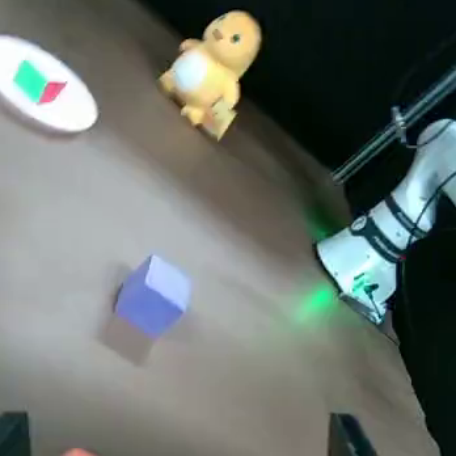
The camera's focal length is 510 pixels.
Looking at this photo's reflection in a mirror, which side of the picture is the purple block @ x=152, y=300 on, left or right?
right
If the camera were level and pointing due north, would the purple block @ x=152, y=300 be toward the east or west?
west
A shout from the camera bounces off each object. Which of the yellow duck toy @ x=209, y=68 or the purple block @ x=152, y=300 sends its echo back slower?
the yellow duck toy
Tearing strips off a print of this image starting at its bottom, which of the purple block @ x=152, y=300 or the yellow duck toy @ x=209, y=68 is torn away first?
the purple block
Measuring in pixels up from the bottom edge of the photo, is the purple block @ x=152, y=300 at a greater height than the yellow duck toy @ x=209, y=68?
no
